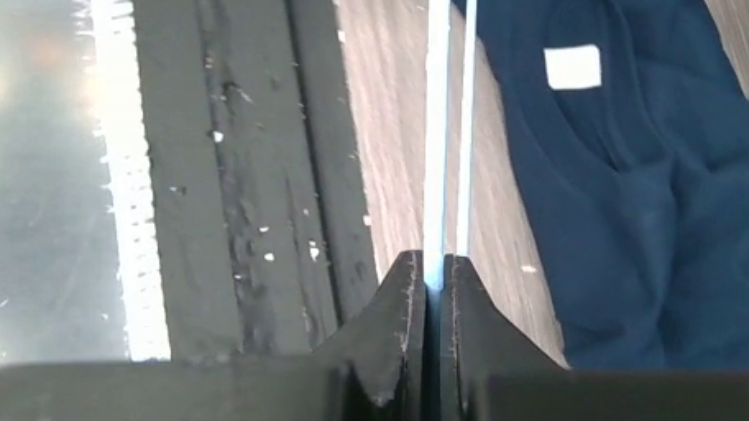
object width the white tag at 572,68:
34 millimetres
